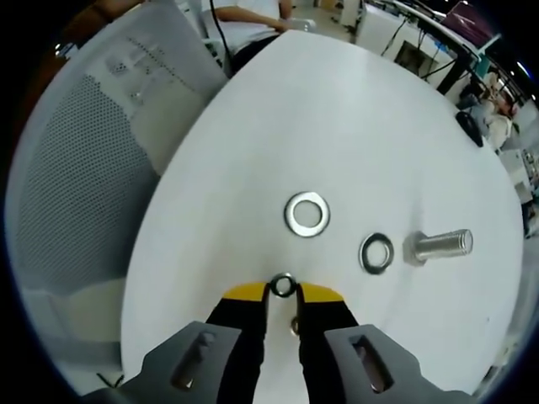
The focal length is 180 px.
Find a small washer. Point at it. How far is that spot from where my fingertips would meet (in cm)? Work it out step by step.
Where the fingertips would meet: pixel (280, 287), depth ≈ 12.5 cm
Small washer: pixel (306, 197), depth ≈ 13.9 cm
Ahead = object depth − fingertip depth = 13.9 − 12.5 = 1.4 cm
Right of the fingertips ≈ 2.0 cm
Down from the fingertips ≈ -6.8 cm
Distance = √(ahead² + right² + down²) = √(1.4² + 2.0² + (-6.8)²) = 7.2 cm
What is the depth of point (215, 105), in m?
0.167
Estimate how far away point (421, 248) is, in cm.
10.9
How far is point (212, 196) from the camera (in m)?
0.138
